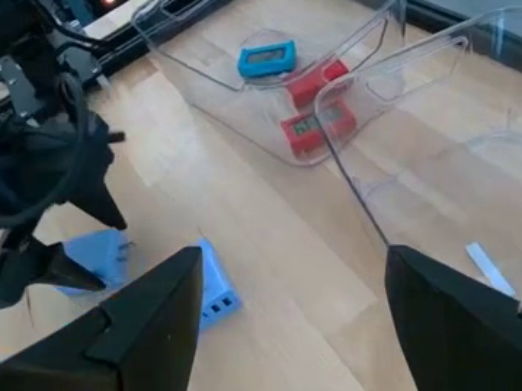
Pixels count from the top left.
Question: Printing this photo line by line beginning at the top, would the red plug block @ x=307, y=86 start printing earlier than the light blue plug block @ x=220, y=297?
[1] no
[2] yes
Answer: 2

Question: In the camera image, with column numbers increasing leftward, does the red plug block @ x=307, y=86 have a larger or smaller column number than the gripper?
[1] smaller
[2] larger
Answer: 1

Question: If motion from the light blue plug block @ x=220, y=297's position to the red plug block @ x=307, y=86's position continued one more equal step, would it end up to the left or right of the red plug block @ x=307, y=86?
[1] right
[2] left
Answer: 1

